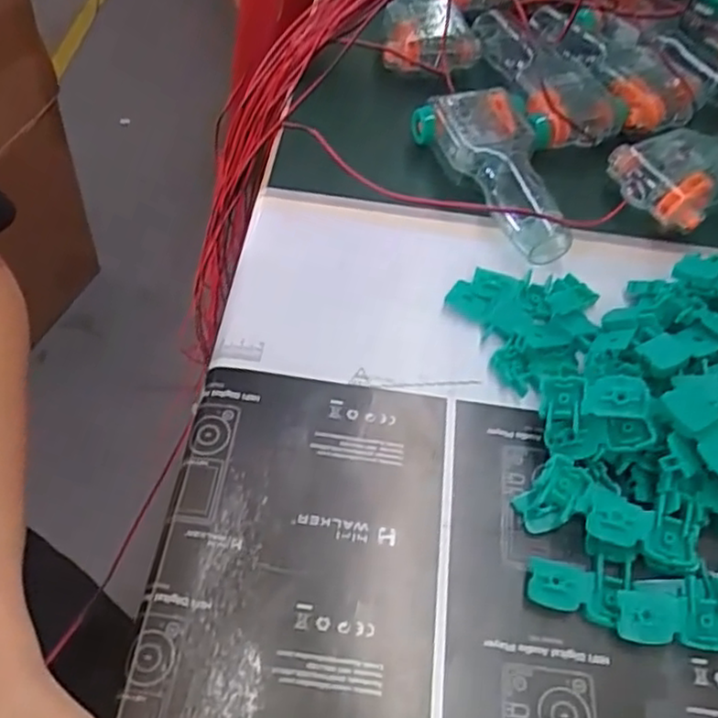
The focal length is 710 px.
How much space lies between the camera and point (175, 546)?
279 millimetres

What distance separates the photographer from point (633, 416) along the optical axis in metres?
0.292

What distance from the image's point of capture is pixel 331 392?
323 millimetres

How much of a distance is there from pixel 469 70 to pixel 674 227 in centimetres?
16.5

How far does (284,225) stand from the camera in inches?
15.53

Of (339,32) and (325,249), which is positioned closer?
(325,249)

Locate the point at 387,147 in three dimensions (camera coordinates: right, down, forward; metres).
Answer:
(0.020, -0.149, 0.502)

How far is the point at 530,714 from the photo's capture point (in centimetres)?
25.4

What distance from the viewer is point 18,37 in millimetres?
877

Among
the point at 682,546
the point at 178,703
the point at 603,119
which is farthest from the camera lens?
the point at 603,119

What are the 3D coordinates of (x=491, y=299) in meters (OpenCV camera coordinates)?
(0.066, -0.029, 0.353)

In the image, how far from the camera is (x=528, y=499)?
0.295 meters

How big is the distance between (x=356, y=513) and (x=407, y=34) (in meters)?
0.305

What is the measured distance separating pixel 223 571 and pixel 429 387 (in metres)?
0.122

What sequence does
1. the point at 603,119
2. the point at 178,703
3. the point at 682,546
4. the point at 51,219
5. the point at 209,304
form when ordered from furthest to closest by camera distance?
the point at 51,219, the point at 209,304, the point at 603,119, the point at 682,546, the point at 178,703

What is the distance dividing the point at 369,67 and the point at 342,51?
0.065 feet

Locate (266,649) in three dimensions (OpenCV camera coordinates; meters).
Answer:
(-0.034, 0.106, 0.260)

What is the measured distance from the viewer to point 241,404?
316 mm

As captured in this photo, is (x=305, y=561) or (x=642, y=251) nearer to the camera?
(x=305, y=561)

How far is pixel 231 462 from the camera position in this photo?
0.298m

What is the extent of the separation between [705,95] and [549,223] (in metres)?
0.186

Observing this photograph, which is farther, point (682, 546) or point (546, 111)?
point (546, 111)

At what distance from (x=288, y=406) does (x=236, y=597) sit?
85mm
